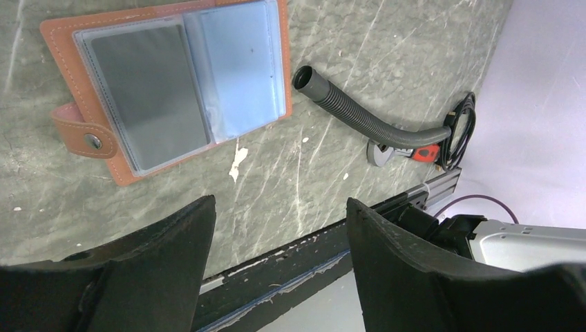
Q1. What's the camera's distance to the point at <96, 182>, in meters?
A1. Looks like 0.198 meters.

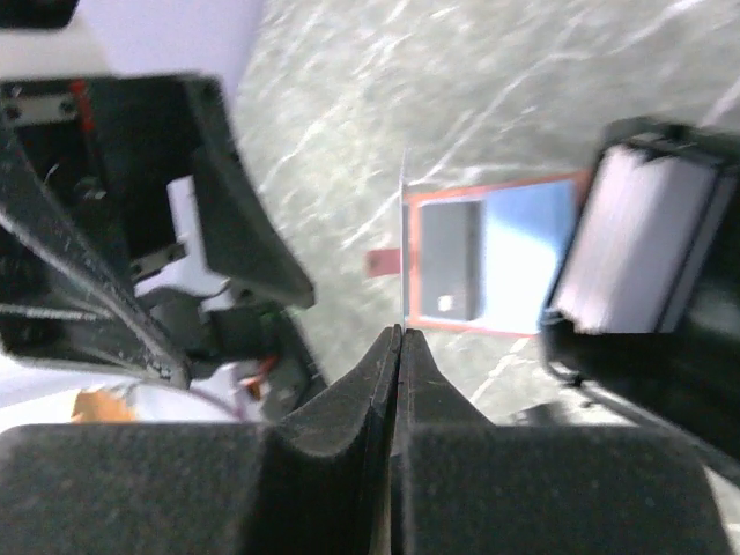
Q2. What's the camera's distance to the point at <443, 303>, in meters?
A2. Looks like 0.378 meters.

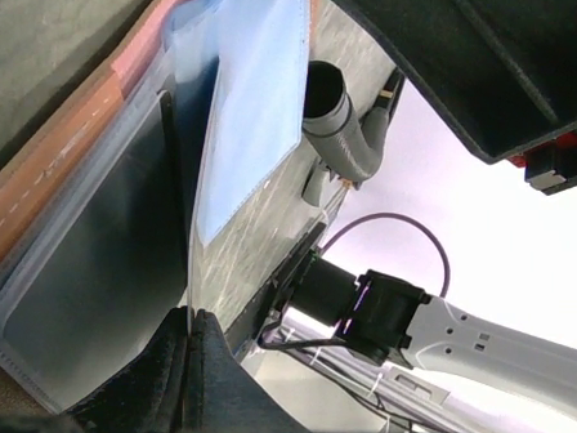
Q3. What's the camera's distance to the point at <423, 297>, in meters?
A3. Looks like 0.558 meters.

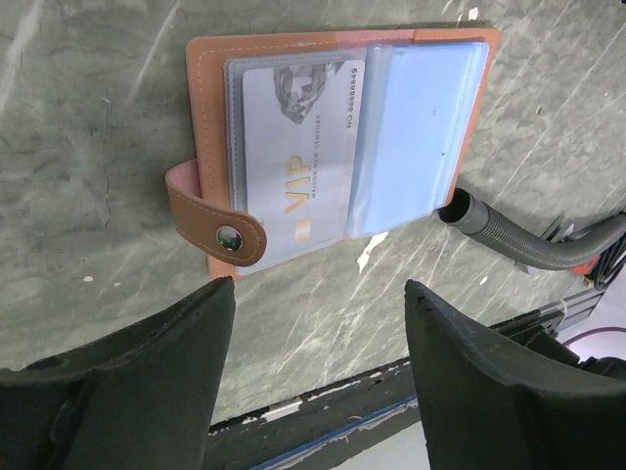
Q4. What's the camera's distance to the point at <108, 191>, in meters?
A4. Looks like 0.150 meters.

